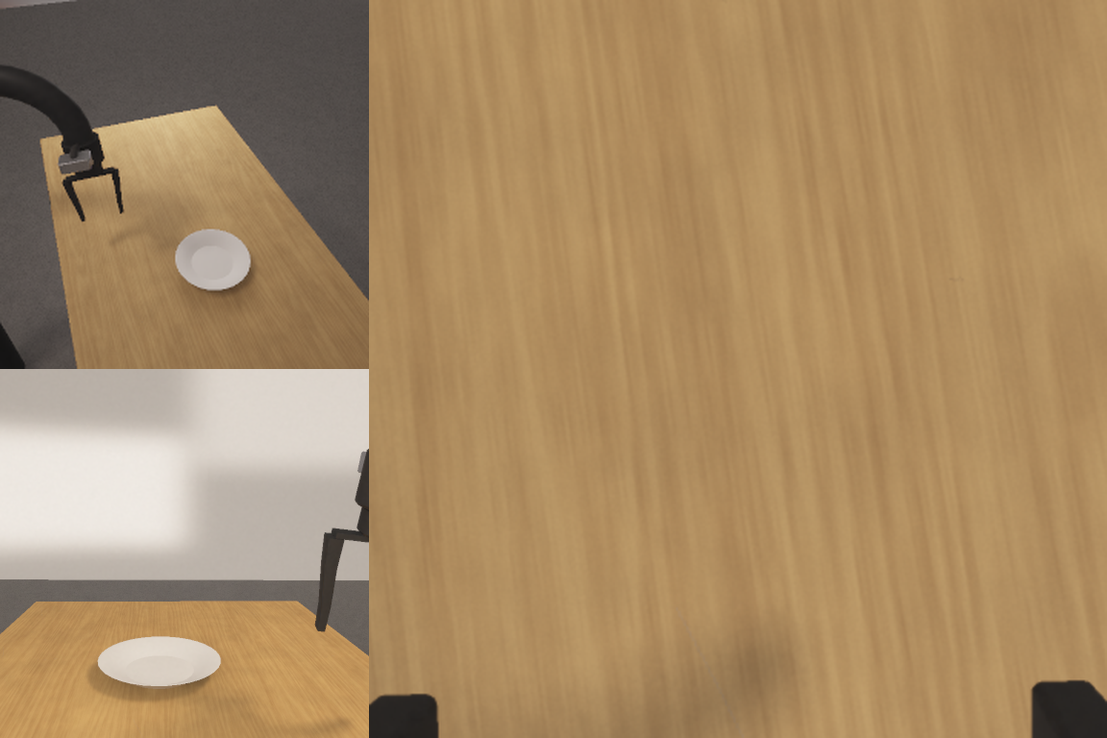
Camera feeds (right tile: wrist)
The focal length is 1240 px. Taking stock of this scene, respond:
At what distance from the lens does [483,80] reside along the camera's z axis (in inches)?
11.29

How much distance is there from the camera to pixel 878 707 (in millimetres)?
257

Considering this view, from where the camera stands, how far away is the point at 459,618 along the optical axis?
0.895 ft

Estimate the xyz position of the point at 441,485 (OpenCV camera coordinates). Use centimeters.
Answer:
(-6.5, 2.6, 27.7)

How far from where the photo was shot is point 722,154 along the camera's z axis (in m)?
0.276

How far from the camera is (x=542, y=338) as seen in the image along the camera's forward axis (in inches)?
10.92

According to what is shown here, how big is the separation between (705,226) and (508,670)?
0.346 ft

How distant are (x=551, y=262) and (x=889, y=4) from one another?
0.311 feet

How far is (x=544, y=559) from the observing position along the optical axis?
0.891 feet

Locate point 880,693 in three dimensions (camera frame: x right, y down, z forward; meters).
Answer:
(0.030, 0.068, 0.257)

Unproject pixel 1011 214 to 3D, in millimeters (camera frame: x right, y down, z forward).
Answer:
(59, -33, 264)

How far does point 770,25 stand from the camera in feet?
0.911

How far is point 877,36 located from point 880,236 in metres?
0.045

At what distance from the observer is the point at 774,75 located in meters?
0.276

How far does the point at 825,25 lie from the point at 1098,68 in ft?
0.200

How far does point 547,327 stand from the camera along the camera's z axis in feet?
0.910
